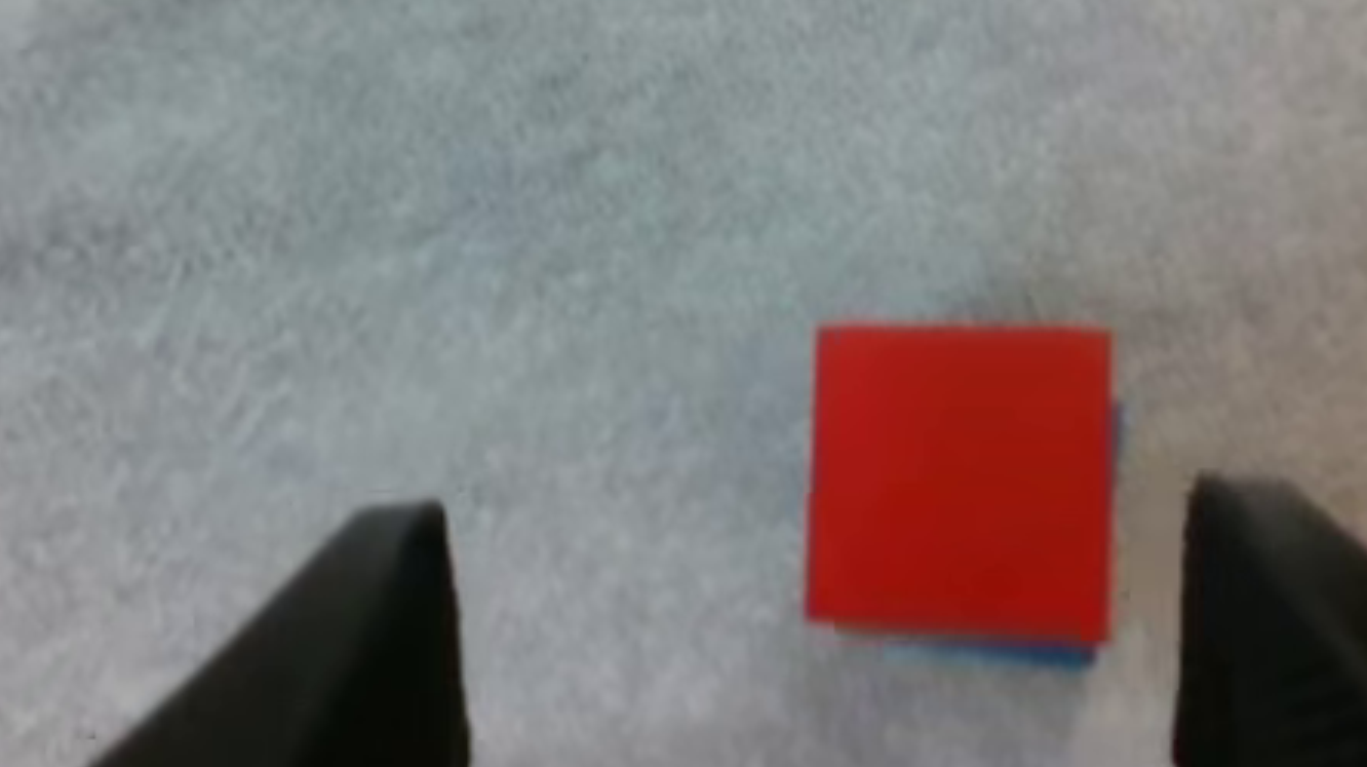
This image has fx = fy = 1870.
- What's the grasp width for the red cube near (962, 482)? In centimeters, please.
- 3.9 centimeters
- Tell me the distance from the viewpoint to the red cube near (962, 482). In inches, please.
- 9.5 inches
